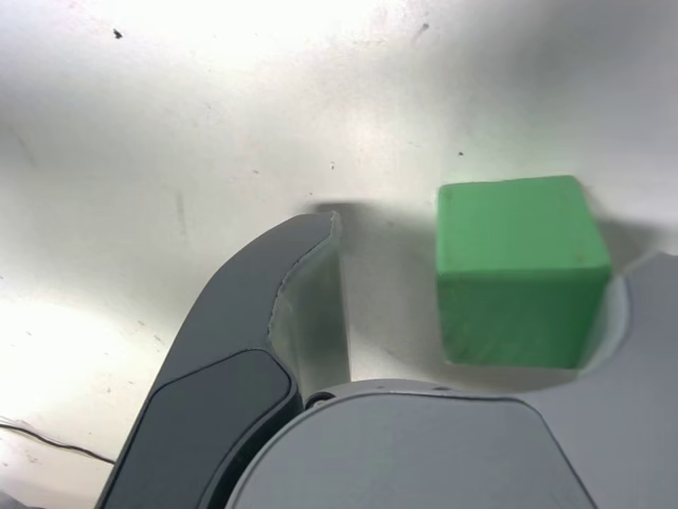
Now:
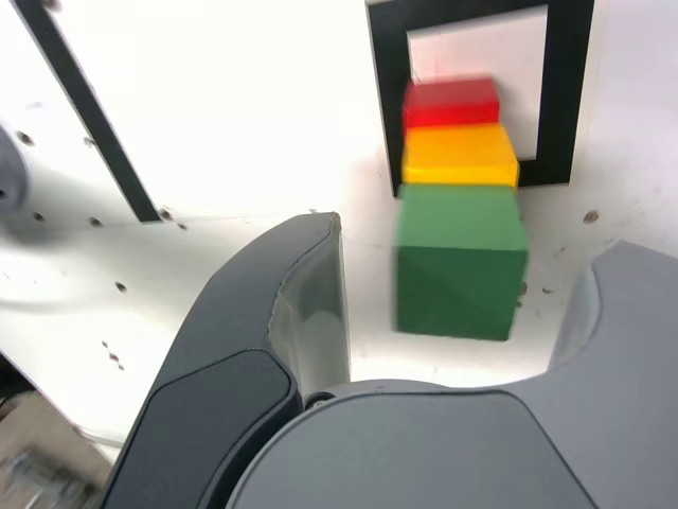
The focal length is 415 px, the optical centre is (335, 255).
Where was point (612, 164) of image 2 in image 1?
out of view
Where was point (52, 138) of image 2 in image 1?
out of view
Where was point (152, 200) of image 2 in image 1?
out of view
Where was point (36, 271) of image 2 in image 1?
out of view
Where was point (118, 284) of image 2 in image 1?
out of view
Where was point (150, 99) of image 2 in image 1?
out of view
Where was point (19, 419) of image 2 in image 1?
out of view
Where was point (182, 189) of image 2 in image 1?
out of view
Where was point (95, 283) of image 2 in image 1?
out of view
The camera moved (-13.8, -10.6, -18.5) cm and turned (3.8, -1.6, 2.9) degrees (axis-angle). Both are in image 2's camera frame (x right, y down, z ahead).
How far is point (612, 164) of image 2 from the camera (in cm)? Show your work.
Same point in image 1: out of view, so can't triangulate
Estimated depth ≈ 21.5 cm
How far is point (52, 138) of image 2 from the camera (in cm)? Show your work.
Same point in image 1: out of view, so can't triangulate
Estimated depth ≈ 27.4 cm
